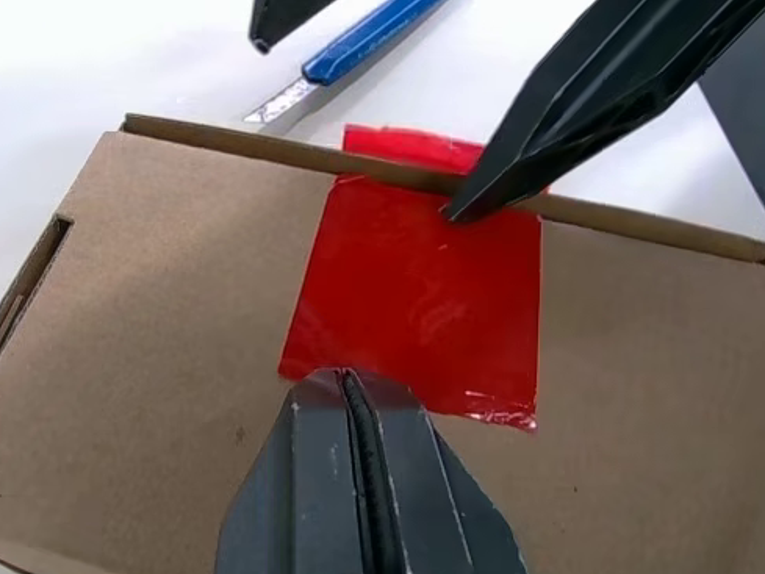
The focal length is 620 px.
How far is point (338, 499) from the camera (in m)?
0.062
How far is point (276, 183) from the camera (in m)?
0.125
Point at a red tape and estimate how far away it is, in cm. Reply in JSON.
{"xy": [426, 299], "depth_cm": 11.5}
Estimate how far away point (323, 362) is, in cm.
10.7
